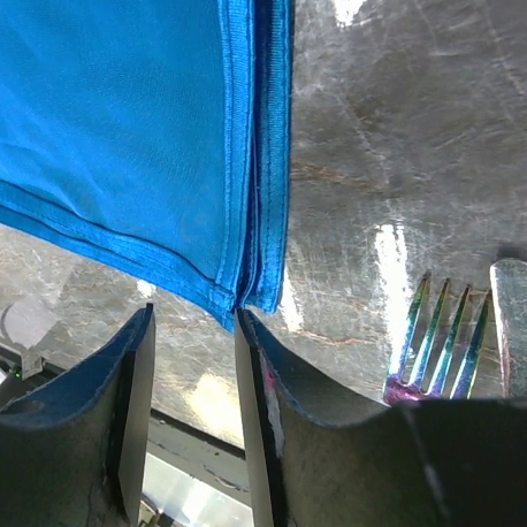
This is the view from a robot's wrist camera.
<question>If we only count the gripper's forward direction, how far is the blue fabric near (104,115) from the fingertips, in cm? A rough figure will do.</question>
<answer>~5 cm</answer>
<question>Determine whether the fork is within 15 cm of the end-effector fingertips.</question>
<answer>yes</answer>
<question>Sideways move to line up with the blue fabric, please. I need it in cm. A rough figure will do.</question>
<answer>left 3 cm</answer>
